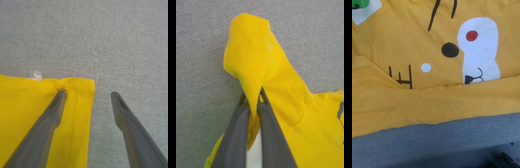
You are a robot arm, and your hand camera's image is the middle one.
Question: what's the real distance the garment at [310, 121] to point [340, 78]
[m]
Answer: ~0.086 m

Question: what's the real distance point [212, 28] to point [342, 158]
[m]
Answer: ~0.232 m

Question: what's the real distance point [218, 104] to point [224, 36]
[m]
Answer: ~0.085 m

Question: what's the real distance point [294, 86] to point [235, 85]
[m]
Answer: ~0.072 m

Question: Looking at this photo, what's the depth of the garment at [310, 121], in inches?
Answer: ~5.8 in

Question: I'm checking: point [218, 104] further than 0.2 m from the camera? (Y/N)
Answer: N

